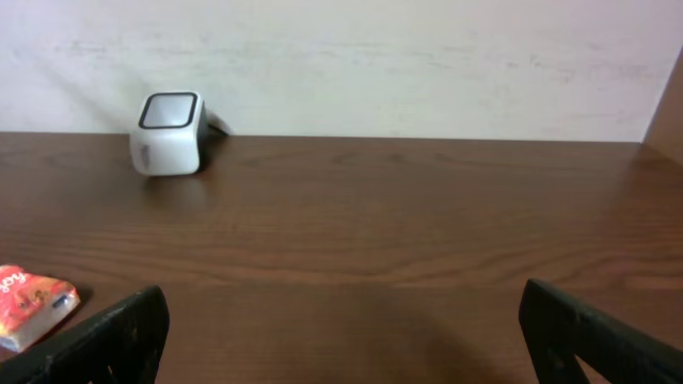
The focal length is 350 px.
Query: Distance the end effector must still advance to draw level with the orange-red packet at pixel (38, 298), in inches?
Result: about 5.0 in
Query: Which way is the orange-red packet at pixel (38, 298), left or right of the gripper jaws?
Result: left
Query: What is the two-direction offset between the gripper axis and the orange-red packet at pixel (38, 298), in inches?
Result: 8.9 in to the left / 4.3 in down
